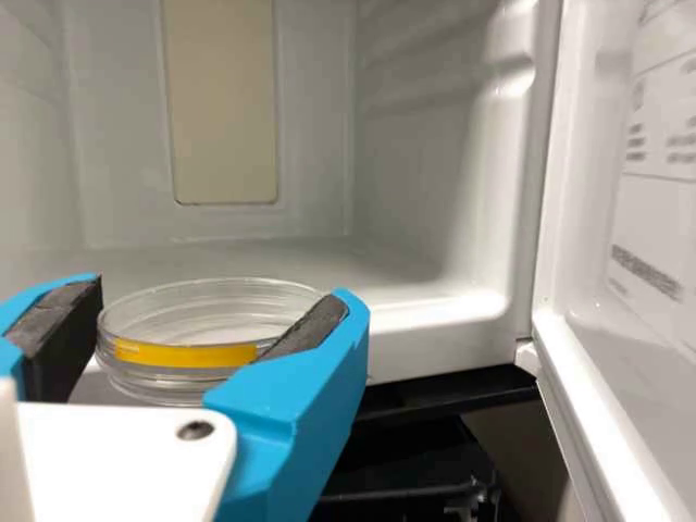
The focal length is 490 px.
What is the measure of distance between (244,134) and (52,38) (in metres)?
0.169

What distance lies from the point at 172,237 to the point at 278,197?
0.107m

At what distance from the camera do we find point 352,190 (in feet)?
1.607

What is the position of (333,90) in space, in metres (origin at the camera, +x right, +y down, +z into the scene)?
(-0.014, -0.163, 0.472)

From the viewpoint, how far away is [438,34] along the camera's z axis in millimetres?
319

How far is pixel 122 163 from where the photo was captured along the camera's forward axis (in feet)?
1.441

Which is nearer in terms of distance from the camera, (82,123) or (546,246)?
(546,246)

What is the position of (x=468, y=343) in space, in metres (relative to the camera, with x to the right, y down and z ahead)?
(0.065, 0.045, 0.264)

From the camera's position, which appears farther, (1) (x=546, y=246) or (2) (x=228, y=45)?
(2) (x=228, y=45)

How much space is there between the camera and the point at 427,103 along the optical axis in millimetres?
341

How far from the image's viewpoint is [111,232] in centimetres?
44.8

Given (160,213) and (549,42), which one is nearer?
(549,42)

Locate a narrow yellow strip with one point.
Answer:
(186, 355)

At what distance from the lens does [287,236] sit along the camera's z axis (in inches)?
19.23

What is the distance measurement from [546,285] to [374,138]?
0.227m

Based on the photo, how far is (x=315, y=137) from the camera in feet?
1.576

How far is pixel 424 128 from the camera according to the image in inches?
13.65

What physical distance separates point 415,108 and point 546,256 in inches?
6.15
